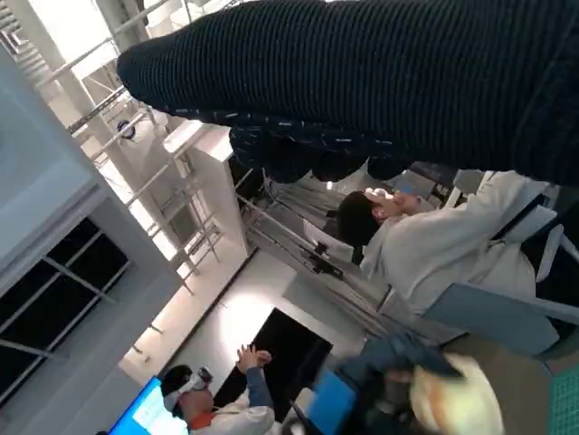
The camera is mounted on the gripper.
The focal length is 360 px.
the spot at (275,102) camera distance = 8 centimetres
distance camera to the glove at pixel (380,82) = 7 centimetres
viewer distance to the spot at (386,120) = 7 centimetres
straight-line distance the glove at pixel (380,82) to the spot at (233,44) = 3 centimetres
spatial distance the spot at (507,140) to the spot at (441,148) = 1 centimetre
